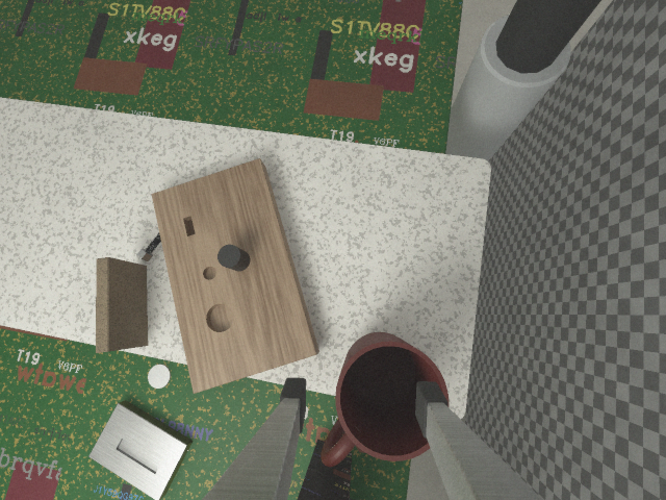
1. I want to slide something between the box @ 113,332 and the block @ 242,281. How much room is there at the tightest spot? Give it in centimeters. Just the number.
3
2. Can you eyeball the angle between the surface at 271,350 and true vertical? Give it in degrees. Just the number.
90
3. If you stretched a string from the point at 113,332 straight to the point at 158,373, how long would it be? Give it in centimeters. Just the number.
7
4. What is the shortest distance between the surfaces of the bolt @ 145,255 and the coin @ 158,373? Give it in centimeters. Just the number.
11
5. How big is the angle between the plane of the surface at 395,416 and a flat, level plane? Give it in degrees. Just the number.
90
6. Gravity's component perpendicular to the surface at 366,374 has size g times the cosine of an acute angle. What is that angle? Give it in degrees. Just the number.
0
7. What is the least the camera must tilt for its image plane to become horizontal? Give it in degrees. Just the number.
12
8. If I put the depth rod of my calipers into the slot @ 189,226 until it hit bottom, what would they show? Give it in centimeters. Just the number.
1
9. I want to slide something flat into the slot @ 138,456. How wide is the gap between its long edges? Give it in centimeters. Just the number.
1
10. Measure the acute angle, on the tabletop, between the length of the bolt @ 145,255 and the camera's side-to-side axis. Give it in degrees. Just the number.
53
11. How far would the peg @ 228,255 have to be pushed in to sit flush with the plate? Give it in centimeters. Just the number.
3
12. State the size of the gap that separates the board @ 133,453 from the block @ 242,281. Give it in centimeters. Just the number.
5
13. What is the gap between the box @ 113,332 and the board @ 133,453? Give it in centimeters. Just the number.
5
